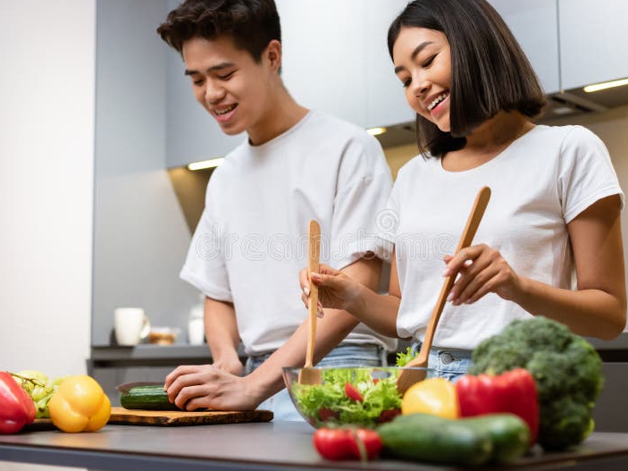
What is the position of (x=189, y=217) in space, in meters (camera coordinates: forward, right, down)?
(3.87, -0.56, -0.08)

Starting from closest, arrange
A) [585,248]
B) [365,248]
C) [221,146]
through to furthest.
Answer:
[585,248] → [365,248] → [221,146]

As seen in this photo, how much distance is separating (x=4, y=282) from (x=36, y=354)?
0.99ft

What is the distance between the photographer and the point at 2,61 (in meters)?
3.26

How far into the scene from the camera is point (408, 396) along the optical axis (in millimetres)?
928

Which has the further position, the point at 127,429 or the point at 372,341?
the point at 372,341

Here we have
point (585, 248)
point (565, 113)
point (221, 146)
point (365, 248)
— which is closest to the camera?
point (585, 248)

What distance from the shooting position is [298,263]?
181cm

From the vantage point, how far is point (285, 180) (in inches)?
74.2

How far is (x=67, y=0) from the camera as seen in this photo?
139 inches

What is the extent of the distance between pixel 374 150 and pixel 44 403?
2.87 ft

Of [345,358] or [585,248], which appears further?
[345,358]

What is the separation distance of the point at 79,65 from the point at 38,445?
2726 mm

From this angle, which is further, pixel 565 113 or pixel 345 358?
pixel 565 113

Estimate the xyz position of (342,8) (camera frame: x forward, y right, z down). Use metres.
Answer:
(3.15, 0.11, -0.84)

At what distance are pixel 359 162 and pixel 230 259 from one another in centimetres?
38

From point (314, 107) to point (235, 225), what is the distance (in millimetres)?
1351

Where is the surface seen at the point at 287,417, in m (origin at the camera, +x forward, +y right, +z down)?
(1.70, -0.05, 0.36)

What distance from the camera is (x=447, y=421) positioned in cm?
74

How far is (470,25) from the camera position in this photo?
142cm

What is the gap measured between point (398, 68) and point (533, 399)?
2.70 ft

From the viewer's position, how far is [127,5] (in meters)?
3.74

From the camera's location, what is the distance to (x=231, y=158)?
2039mm
